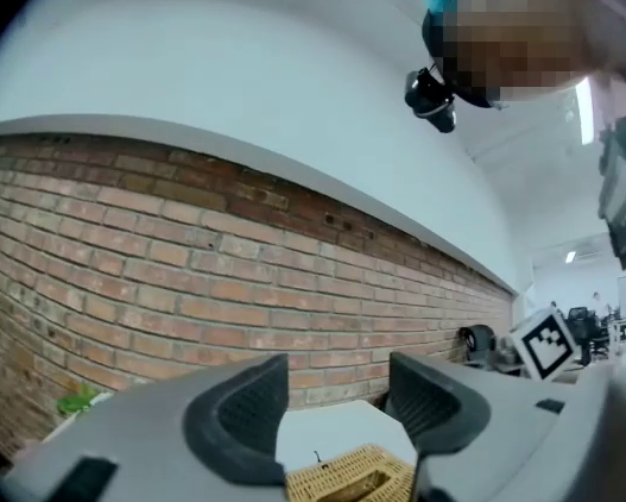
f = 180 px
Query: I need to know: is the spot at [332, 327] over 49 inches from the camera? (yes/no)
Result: no
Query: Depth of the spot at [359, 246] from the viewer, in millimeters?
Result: around 649 millimeters
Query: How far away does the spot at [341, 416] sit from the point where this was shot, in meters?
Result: around 0.386 meters
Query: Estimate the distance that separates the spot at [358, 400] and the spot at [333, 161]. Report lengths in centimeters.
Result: around 78.7 centimeters
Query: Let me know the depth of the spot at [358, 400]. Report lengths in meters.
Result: around 0.481 meters
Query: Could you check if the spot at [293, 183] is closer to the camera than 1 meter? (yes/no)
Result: yes
